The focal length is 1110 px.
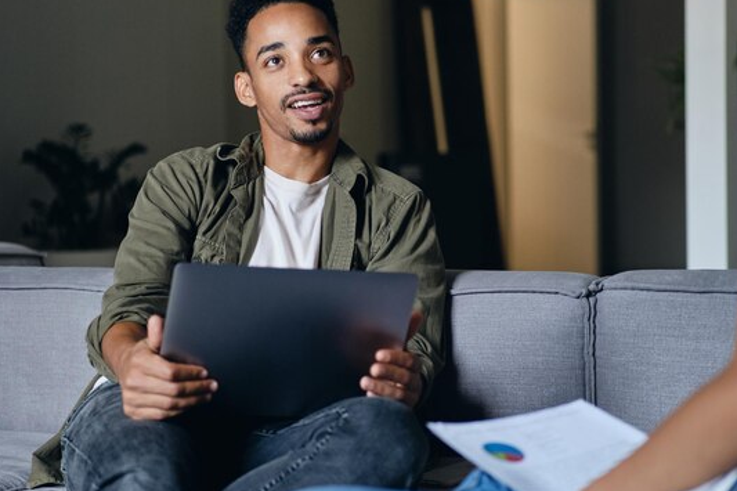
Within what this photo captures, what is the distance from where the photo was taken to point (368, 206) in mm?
1837

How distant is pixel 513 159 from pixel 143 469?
6.83 meters

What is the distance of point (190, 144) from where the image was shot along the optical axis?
5.54m

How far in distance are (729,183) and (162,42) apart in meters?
2.83

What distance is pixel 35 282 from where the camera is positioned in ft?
7.16

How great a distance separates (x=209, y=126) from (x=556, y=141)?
309 centimetres

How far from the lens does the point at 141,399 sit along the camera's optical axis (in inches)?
56.6

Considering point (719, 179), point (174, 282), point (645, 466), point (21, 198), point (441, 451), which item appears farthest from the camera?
point (21, 198)

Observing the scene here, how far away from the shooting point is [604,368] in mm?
1751

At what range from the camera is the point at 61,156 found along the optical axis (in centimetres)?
447

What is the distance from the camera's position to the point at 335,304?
53.6 inches

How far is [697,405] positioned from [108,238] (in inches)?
165

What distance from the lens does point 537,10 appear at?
798 centimetres

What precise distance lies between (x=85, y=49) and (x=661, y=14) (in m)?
4.40

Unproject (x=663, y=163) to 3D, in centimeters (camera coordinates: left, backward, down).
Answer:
(-207, -780, -57)

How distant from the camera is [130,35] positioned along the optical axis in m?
5.21

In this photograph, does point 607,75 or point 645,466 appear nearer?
point 645,466

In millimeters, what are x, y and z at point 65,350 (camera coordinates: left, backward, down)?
(575, -2120, 199)

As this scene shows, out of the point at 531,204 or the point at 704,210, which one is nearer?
the point at 704,210

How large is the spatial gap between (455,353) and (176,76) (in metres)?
3.90

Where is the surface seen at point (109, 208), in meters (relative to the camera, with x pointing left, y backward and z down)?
(1.14, -4.94, -0.16)

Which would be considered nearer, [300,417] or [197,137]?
[300,417]

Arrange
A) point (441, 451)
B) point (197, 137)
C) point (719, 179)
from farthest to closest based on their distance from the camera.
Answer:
point (197, 137) → point (719, 179) → point (441, 451)
